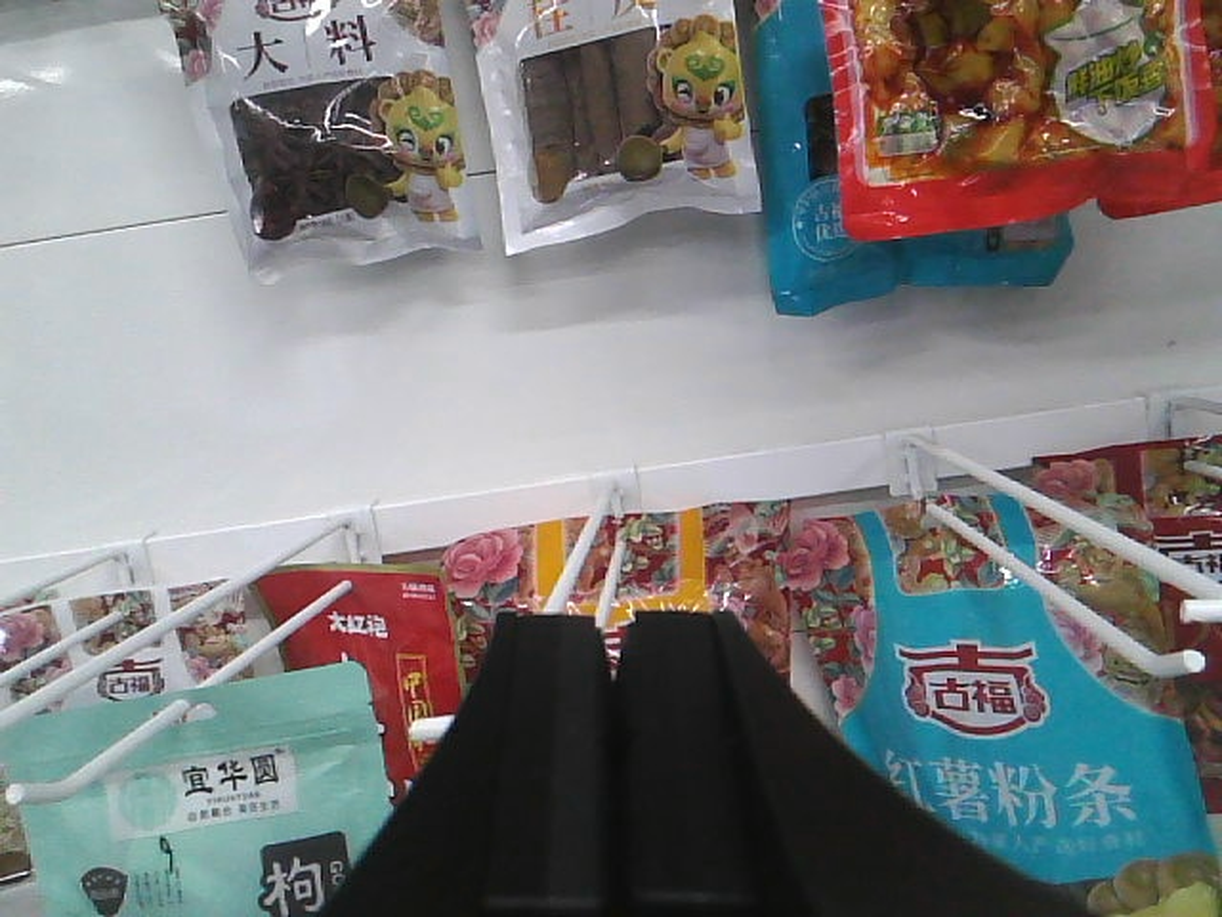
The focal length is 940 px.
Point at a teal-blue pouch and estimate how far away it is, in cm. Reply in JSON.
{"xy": [249, 807], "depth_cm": 35.6}
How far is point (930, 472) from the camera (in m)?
0.521
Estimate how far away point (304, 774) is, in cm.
35.6
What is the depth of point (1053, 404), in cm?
53.9
